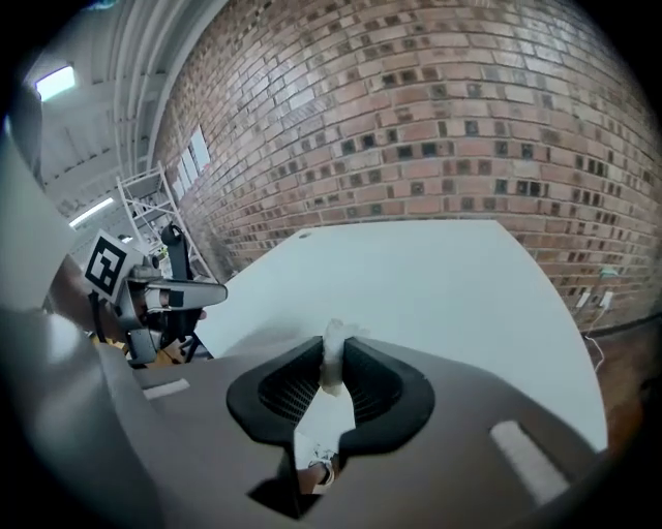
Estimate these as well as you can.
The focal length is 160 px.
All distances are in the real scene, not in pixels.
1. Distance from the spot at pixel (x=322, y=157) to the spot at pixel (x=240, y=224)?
78.9 cm.
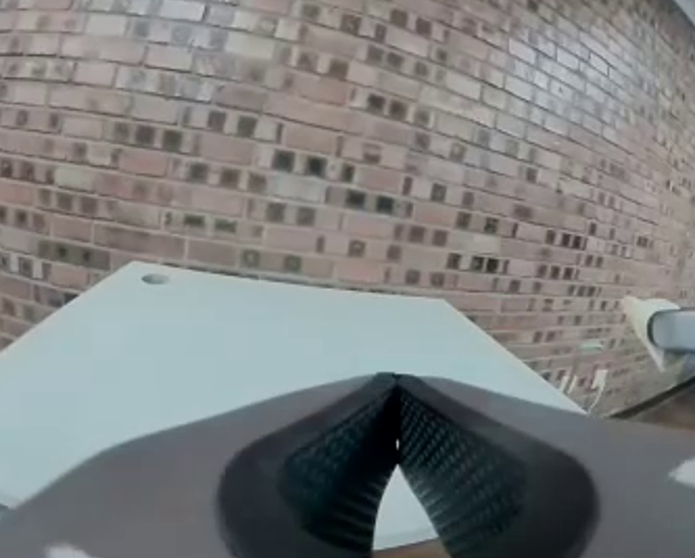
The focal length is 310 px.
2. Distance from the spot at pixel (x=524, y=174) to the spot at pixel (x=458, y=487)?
96.3 cm.
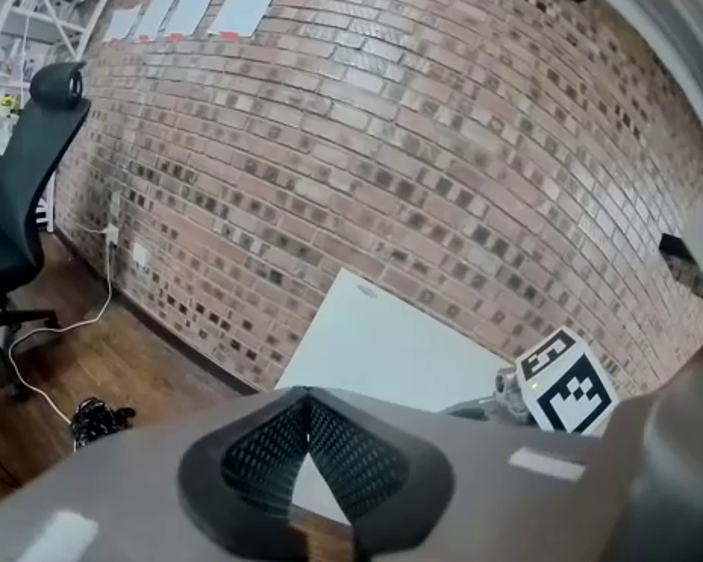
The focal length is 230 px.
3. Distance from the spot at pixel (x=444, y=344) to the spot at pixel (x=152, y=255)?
114.0 cm.
